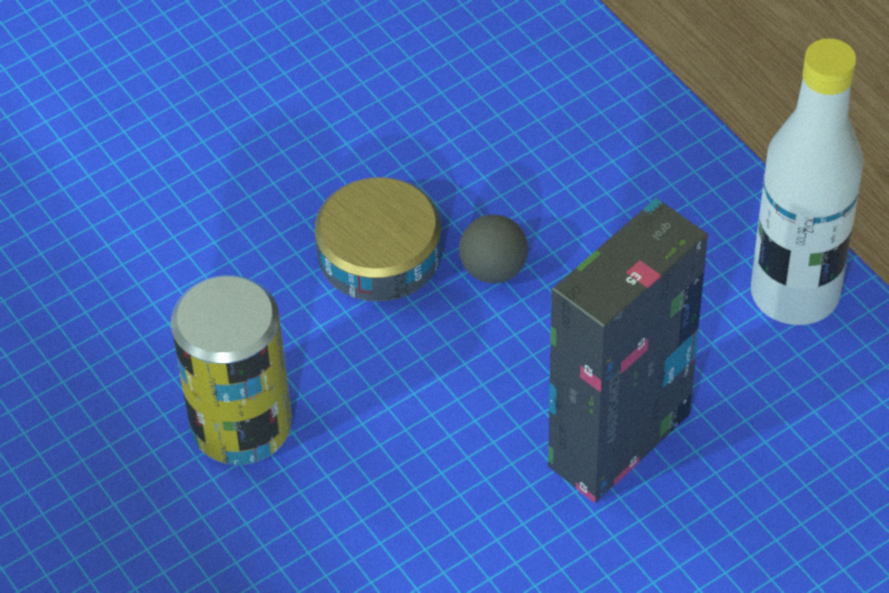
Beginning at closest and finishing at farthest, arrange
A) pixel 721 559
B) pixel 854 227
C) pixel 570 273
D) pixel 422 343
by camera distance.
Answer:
1. pixel 570 273
2. pixel 721 559
3. pixel 422 343
4. pixel 854 227

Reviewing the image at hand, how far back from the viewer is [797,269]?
164.0 centimetres

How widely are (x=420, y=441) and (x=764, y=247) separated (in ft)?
0.836

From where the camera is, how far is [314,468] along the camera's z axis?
162.9 cm

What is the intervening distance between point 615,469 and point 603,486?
14 mm

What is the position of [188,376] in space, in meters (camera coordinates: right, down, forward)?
(-0.157, 0.049, 1.565)

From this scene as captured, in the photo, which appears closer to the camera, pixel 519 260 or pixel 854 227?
pixel 519 260

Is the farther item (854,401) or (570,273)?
(854,401)

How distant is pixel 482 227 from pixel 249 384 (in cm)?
21.6

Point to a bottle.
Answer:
[809,195]

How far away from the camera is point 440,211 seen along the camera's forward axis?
1.751m

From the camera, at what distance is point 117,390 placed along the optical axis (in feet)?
5.473

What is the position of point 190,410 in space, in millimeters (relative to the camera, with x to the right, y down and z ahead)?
(-160, 72, 1604)

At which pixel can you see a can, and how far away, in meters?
[378,239], 1.694 meters

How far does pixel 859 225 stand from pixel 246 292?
3.995ft

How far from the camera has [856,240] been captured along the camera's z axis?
103.65 inches

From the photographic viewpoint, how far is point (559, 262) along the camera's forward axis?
67.83 inches

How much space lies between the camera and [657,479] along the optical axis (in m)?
1.619

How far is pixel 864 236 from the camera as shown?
2635 millimetres
